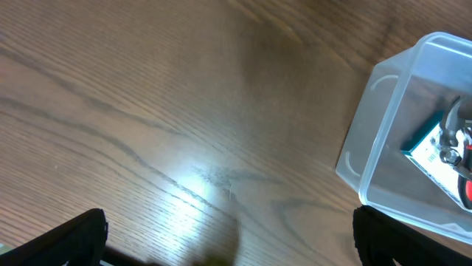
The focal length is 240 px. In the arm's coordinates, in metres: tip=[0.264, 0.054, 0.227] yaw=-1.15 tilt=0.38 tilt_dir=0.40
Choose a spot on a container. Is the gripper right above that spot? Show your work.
Container: at (417, 82)
Going straight down, the gripper lands at: (235, 145)
Error right in the picture ~ 0.247 m
Error up in the picture ~ 0.091 m
Picture right, in the arm's axes = (cos(yaw), sin(yaw)) = (cos(-1.15), sin(-1.15)) = (0.408, -0.913)
Picture up, in the arm's axes = (-sin(yaw), cos(yaw)) = (0.913, 0.408)
Move = error right * picture right + error up * picture up = 0.247 * (0.408, -0.913) + 0.091 * (0.913, 0.408) = (0.184, -0.188) m
Goal = tip + move = (0.264, 0.054) + (0.184, -0.188) = (0.448, -0.134) m
Distance to move = sqrt(0.184**2 + (-0.188)**2) = 0.263 m
Lined up (within 0.02 m)? 0.263 >= 0.02, so no
